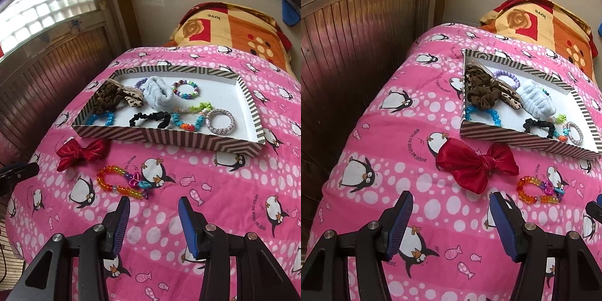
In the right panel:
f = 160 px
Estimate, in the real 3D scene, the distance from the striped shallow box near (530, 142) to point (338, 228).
28.8 centimetres

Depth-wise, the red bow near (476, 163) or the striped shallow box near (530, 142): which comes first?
The red bow

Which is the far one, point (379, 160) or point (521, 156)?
Point (521, 156)

